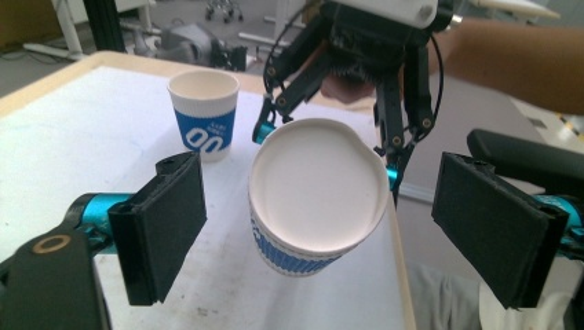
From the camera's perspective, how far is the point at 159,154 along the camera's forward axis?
14.54 inches

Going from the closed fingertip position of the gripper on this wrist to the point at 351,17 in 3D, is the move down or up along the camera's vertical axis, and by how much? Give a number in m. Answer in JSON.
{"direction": "up", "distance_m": 0.087}

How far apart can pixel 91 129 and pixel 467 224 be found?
1.452ft

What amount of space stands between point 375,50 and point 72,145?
14.54 inches

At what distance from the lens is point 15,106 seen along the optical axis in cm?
41.1

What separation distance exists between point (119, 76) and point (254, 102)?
24.3cm

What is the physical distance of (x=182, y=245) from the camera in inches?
3.33

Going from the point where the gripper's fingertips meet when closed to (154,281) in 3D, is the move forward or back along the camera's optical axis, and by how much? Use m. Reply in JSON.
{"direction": "back", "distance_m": 0.043}

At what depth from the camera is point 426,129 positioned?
195 mm

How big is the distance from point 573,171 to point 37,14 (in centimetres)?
278.3

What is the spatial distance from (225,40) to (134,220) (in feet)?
8.899

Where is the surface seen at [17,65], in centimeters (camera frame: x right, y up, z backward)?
(-164.0, 59.4, -177.1)

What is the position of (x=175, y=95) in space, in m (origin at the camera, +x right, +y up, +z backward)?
(-0.120, 0.071, -0.307)

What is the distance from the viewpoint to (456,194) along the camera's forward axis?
0.093 metres

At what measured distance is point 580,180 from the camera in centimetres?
34.8

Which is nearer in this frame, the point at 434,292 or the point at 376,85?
the point at 376,85

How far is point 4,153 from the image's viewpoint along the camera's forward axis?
33.7 centimetres

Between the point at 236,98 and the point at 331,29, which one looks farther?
the point at 236,98

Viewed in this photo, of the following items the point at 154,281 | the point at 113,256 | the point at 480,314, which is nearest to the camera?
the point at 154,281

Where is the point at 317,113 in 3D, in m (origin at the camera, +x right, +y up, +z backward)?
(0.042, 0.087, -0.505)

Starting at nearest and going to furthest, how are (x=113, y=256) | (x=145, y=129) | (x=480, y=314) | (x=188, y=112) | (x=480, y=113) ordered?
1. (x=113, y=256)
2. (x=188, y=112)
3. (x=480, y=314)
4. (x=145, y=129)
5. (x=480, y=113)

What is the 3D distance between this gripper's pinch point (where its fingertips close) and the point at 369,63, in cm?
11.2

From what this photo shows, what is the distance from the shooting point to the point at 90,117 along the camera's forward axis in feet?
1.352

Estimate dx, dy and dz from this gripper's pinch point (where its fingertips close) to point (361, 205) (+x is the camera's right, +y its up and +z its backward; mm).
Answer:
(20, -10, -13)

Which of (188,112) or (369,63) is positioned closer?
(369,63)

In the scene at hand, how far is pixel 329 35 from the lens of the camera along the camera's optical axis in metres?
0.191

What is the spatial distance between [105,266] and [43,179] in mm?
143
